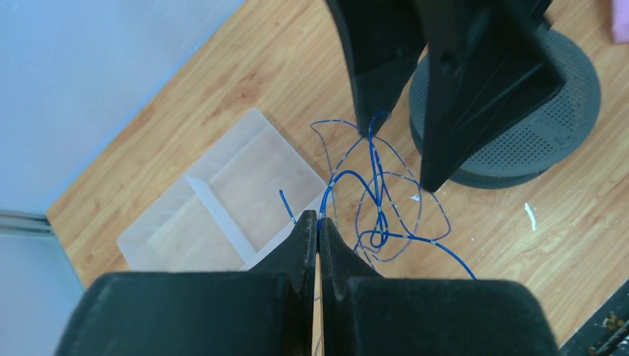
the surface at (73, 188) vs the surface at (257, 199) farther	surface at (73, 188)
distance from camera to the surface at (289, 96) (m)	0.522
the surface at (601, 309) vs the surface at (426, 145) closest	surface at (426, 145)
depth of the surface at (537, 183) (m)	0.394
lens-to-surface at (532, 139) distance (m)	0.345
